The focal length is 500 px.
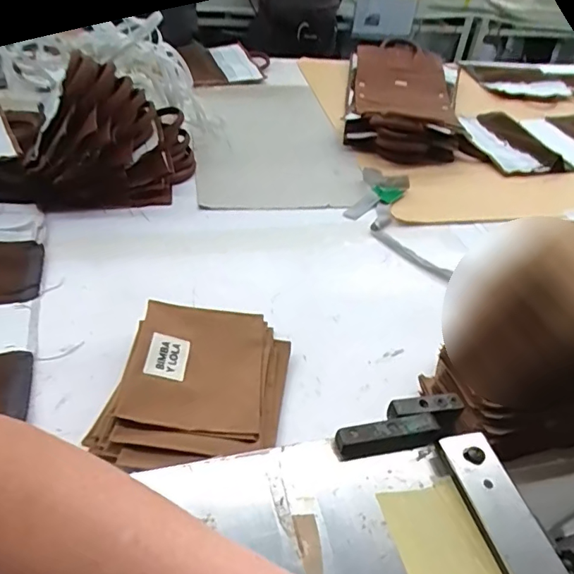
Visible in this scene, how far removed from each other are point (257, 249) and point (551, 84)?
1218 mm

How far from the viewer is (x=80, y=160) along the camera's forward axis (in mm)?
784

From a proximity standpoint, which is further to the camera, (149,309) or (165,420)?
(149,309)

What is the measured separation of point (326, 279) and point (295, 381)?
19.4 centimetres

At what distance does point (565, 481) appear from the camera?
524 millimetres

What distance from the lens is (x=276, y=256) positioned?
2.426ft

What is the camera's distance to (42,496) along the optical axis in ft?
0.838

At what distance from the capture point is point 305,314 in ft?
2.197

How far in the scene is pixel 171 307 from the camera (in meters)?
0.609

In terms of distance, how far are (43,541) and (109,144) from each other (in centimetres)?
64.4

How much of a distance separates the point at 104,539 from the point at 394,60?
1.406m

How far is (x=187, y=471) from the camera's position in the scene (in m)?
0.352

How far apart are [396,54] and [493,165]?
532mm

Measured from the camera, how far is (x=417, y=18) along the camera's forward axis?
2.517m

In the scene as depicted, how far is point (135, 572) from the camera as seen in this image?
0.793 feet

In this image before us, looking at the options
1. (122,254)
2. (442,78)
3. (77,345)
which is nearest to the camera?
(77,345)

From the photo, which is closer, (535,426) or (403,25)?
(535,426)

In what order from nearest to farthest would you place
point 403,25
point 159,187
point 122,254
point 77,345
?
point 77,345, point 122,254, point 159,187, point 403,25

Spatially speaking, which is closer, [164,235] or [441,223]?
[164,235]

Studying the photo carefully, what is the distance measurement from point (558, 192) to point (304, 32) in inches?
50.31

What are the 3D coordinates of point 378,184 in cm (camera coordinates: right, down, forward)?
(16.7, -18.7, 92.0)

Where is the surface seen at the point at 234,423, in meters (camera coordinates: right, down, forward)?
(-0.051, 0.134, 0.494)

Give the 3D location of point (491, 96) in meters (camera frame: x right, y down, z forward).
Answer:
(0.542, -0.504, 1.331)
